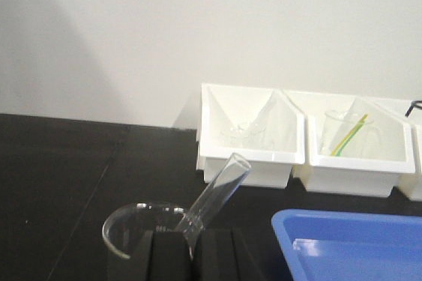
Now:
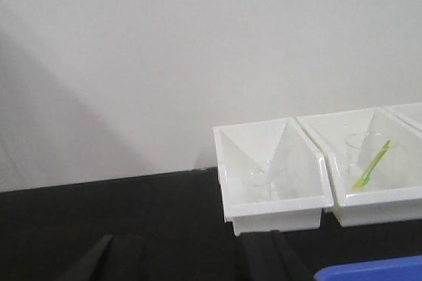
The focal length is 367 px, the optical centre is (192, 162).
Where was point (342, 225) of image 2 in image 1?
[307, 189]
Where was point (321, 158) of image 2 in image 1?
[301, 118]
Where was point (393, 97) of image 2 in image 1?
[375, 94]
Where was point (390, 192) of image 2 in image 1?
[359, 161]
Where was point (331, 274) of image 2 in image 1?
[292, 215]
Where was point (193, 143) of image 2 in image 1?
[178, 100]
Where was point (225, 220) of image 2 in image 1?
[197, 167]
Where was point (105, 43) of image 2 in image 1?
out of view
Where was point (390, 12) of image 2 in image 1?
[388, 10]
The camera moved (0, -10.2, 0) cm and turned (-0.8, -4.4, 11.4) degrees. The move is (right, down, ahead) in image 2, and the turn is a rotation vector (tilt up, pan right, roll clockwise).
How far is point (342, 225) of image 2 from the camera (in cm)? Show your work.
Same point in image 1: (307, 189)
Lens distortion: small
With the camera's turn undone = (307, 189) rotated by (0.8, 4.4, -11.4) degrees = (341, 158)
Disparity in y = 158 - 225 = -67 px
Pixels from centre = 158 - 162 = -4 px
Depth = (focal length × move down - pixels from centre × move ahead) / disparity = (367 × (-10.2) - (-4) × 0) / (-67) = (-3743.4 - 0) / (-67) = -3743.4 / (-67) = 55.9 cm
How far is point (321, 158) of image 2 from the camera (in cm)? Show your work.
Same point in image 1: (301, 118)
Lens distortion: small
With the camera's turn undone = (301, 118) rotated by (0.8, 4.4, -11.4) degrees = (321, 88)
Disparity in y = 88 - 158 = -70 px
Pixels from centre = 88 - 162 = -74 px
Depth = (focal length × move down - pixels from centre × move ahead) / disparity = (367 × (-10.2) - (-74) × 0) / (-70) = (-3743.4 - 0) / (-70) = -3743.4 / (-70) = 53.5 cm
